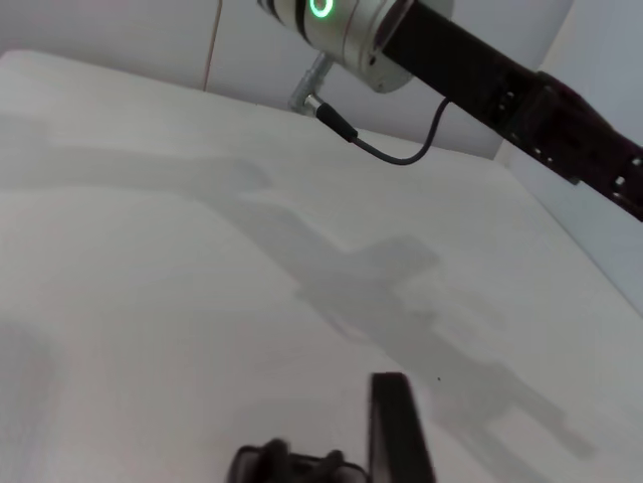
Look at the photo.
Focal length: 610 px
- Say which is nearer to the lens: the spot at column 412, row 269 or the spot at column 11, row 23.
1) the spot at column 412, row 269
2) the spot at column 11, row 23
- 1
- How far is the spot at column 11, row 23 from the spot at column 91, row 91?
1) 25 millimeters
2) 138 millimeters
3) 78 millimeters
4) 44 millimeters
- 2
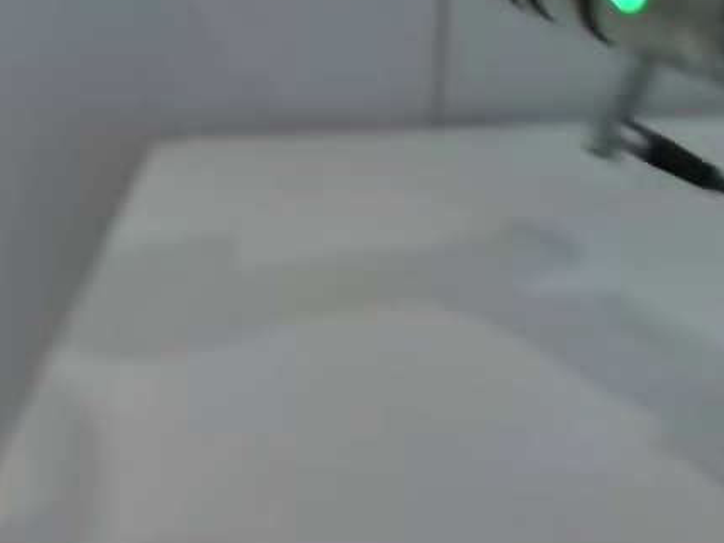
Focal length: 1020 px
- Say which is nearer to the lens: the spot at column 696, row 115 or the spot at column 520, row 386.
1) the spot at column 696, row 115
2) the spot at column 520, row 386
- 2
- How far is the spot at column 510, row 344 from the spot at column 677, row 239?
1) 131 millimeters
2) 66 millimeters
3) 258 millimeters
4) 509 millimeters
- 1
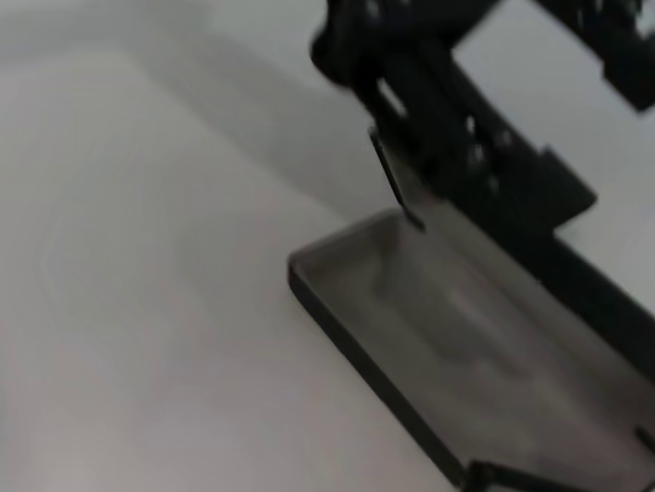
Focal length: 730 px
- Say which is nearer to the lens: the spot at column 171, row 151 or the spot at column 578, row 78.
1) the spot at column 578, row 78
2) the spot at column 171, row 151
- 2
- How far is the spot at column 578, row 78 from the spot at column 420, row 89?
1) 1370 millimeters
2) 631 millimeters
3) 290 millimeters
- 3
